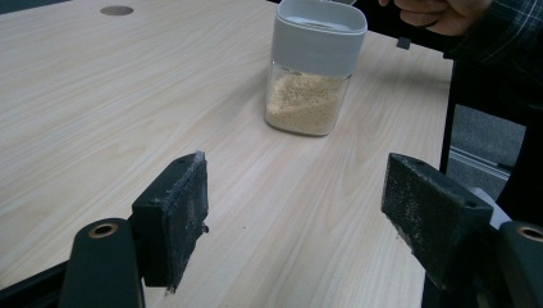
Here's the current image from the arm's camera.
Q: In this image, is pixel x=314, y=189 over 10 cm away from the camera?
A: Yes.
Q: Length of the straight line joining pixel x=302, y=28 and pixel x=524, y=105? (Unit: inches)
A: That's roughly 12.7 in.
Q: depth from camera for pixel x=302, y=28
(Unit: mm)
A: The depth is 205 mm.
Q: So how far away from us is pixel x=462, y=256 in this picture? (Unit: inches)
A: It's about 2.7 in away.
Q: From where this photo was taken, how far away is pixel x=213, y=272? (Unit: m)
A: It's roughly 0.173 m from the lens.
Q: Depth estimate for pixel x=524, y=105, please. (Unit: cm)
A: 34.1 cm or so.
